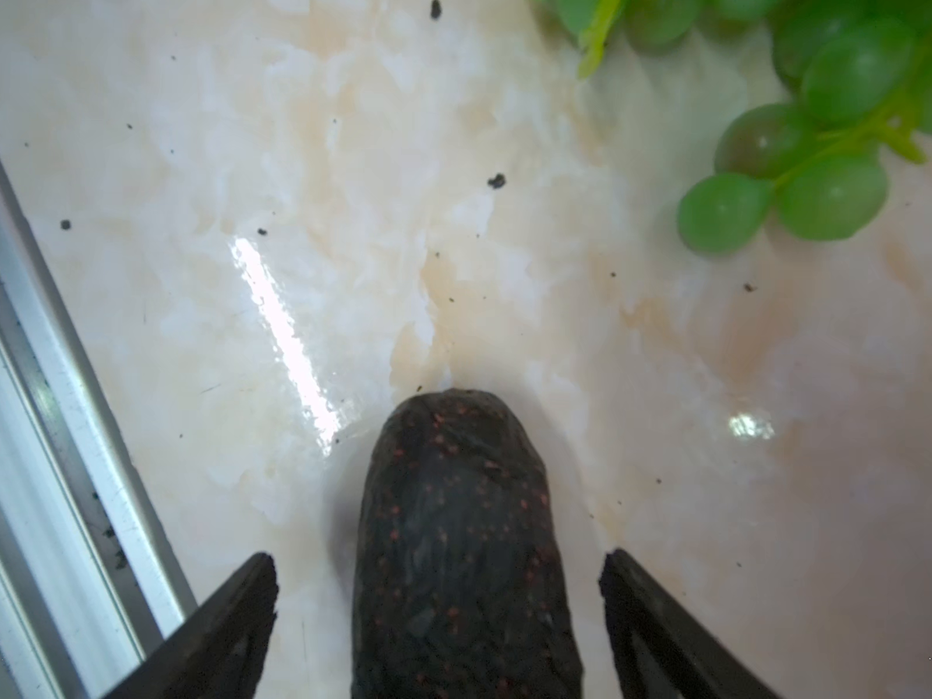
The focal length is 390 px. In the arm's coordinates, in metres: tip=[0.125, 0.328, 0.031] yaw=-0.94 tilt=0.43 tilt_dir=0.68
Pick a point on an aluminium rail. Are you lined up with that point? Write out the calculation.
Aluminium rail: pixel (1, 363)
Spot straight below the gripper: (431, 571)
Offset right in the picture: about -0.130 m
Offset up in the picture: about 0.046 m
Picture right, in the arm's axes = (cos(yaw), sin(yaw)) = (cos(-0.94), sin(-0.94)) = (0.590, -0.808)
Picture up, in the arm's axes = (-sin(yaw), cos(yaw)) = (0.808, 0.590)
Move = offset right * picture right + offset up * picture up = -0.130 * (0.590, -0.808) + 0.046 * (0.808, 0.590) = (-0.040, 0.132) m
Target = tip + move = (0.125, 0.328) + (-0.040, 0.132) = (0.085, 0.460) m
Distance to move = sqrt((-0.040)^2 + 0.132^2) = 0.138 m
Lined up (within 0.02 m)? 0.138 >= 0.02, so no
